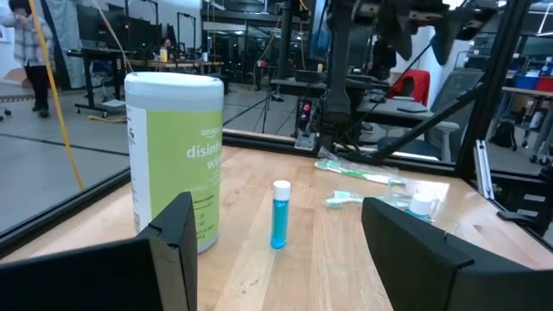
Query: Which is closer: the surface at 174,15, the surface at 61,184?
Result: The surface at 61,184
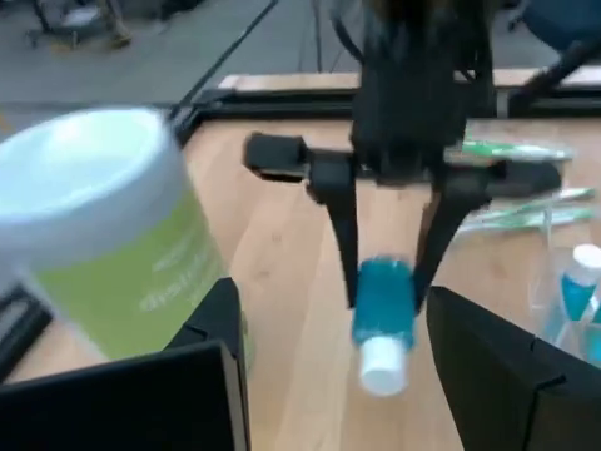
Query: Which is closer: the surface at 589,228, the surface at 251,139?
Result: The surface at 251,139
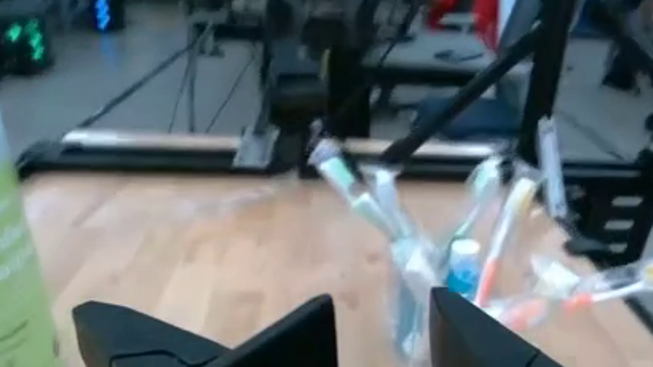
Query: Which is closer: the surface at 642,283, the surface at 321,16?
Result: The surface at 642,283
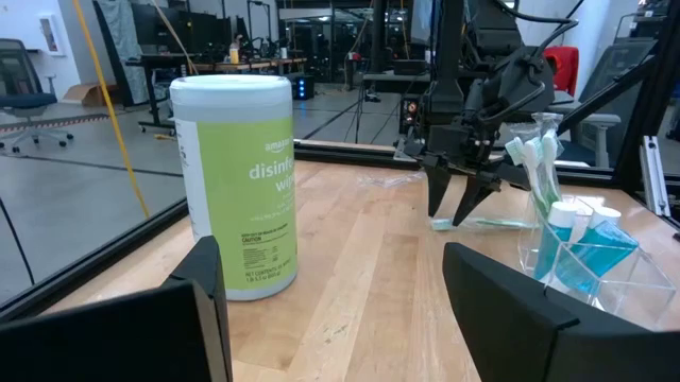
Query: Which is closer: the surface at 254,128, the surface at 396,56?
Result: The surface at 254,128
